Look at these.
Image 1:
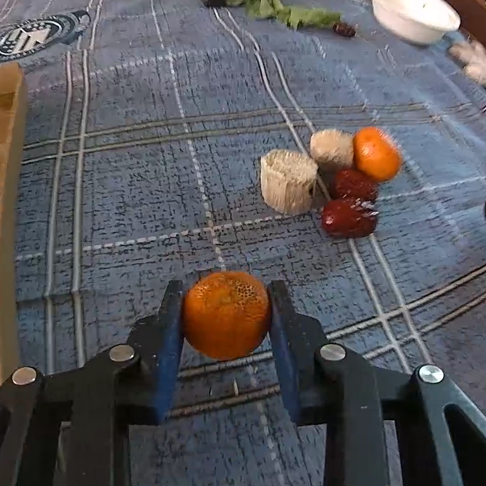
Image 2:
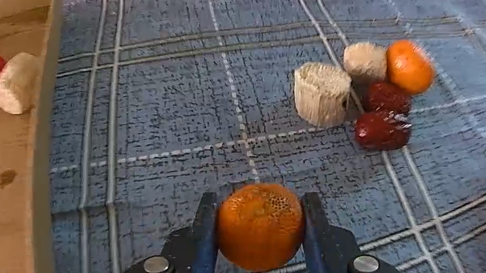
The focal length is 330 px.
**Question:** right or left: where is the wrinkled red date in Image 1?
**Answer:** Right.

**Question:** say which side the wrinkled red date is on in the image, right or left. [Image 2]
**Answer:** Right.

